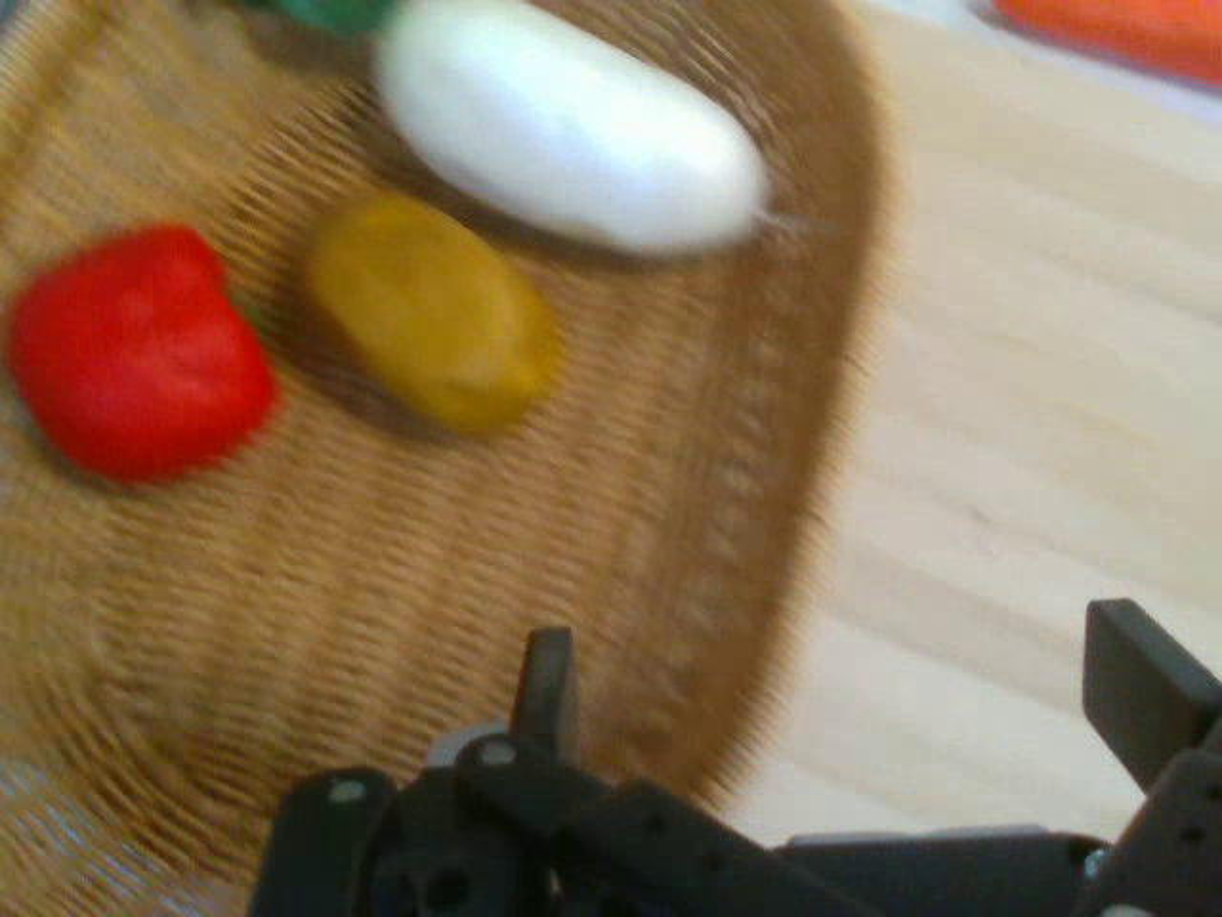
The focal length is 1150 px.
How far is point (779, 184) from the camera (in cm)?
36.0
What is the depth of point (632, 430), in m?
0.37
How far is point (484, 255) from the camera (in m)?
0.34
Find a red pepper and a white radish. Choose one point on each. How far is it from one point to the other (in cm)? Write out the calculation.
Red pepper: at (132, 354), depth ≈ 31.9 cm
White radish: at (569, 125), depth ≈ 33.6 cm
Offset across the image ≈ 13.7 cm
Depth offset = 33.6 − 31.9 = 1.7 cm
Straight-line distance = √(offset across the image² + depth offset²) = √(13.7² + 1.7²) = 13.8 cm
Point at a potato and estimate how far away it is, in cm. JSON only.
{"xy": [434, 335], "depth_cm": 32.8}
